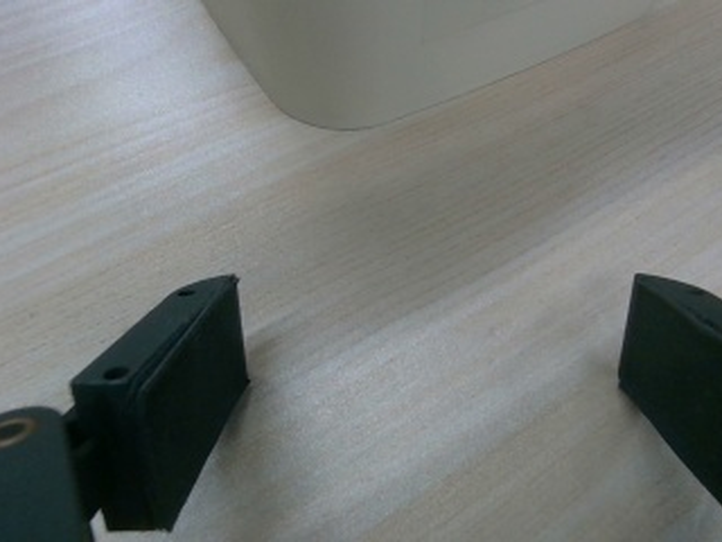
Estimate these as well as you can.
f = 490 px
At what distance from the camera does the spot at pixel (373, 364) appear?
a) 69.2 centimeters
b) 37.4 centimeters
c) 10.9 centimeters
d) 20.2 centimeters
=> c)
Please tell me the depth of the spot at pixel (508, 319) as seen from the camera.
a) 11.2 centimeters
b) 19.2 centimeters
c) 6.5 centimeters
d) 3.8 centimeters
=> a)
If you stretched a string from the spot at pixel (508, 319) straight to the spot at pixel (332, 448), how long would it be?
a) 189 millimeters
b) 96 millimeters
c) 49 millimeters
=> c)
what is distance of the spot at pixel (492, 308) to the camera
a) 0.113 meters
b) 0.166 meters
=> a)
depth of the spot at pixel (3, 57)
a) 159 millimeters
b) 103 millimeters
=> a)
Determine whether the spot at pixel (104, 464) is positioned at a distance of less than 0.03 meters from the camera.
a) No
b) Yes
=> a)
